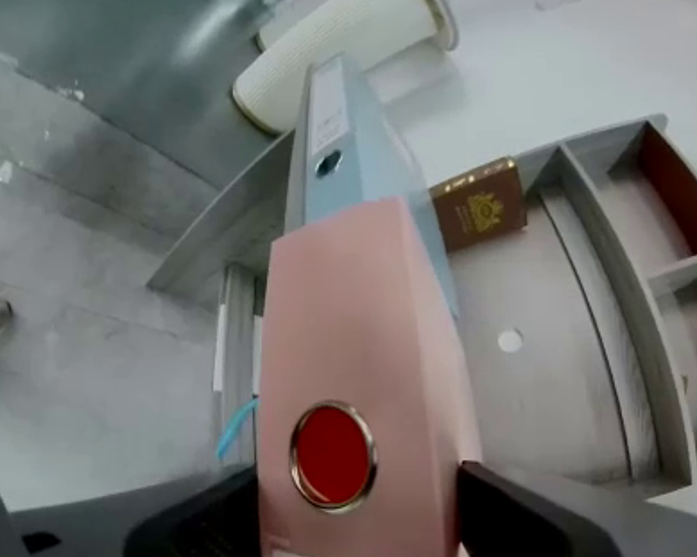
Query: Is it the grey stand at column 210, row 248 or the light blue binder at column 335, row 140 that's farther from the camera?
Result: the grey stand
